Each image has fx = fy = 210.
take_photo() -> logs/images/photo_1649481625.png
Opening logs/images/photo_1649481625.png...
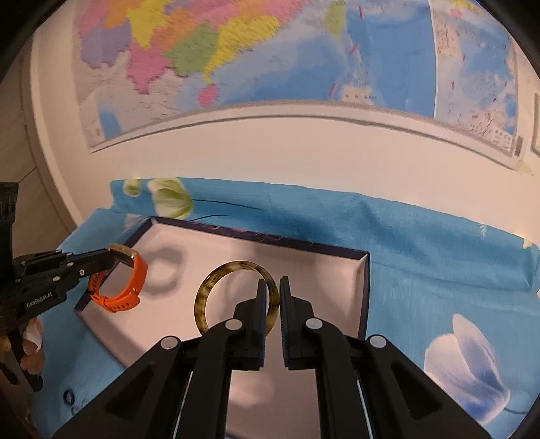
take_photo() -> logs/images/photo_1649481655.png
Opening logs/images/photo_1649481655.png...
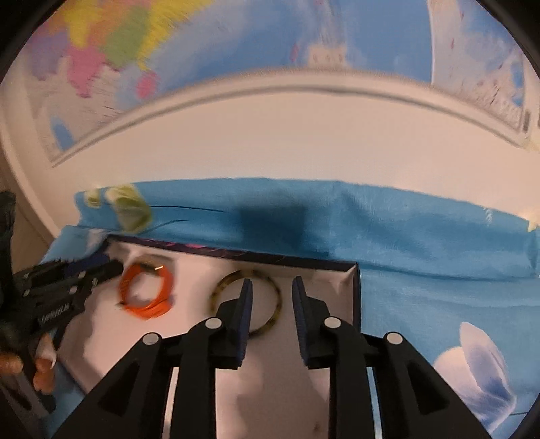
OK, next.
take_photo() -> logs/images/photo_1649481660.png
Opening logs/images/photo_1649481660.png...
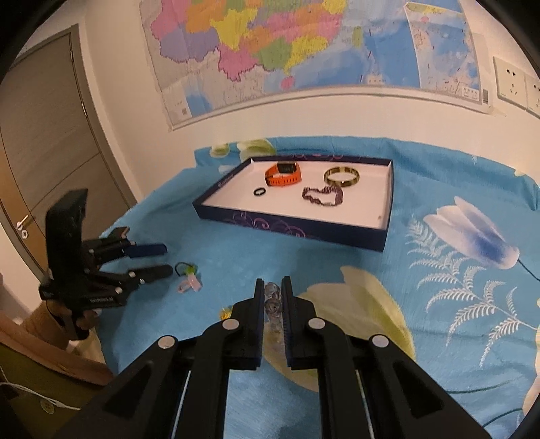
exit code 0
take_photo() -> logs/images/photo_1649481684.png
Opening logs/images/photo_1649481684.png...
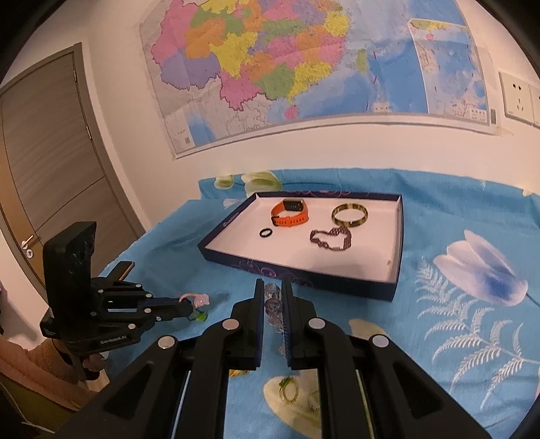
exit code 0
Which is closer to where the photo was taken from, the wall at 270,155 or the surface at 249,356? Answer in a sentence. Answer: Pretty sure it's the surface at 249,356.
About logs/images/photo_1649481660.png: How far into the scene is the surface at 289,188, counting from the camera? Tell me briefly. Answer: Around 34.3 cm.
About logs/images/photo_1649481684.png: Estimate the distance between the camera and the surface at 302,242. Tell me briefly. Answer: Approximately 30.8 cm.
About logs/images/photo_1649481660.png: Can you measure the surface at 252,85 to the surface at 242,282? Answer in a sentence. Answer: It comes to 44.5 cm.
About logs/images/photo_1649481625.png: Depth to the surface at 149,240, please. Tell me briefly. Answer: Depth: 27.1 cm.
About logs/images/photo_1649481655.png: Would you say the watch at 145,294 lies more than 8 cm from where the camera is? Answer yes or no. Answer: yes
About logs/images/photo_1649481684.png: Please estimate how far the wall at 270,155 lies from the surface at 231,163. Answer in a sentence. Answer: My estimate is 14.1 cm.
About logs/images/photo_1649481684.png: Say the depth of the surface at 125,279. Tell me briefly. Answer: Roughly 36.5 cm from the viewpoint.
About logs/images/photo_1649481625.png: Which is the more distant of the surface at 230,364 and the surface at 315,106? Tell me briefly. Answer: Looks like the surface at 315,106.
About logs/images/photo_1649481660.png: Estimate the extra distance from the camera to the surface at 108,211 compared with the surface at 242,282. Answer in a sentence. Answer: The gap is 82.3 cm.
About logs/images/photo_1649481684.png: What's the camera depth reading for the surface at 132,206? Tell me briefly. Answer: 117.8 cm, roughly.
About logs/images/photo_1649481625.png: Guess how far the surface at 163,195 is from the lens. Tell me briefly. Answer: Looks like 34.9 cm.
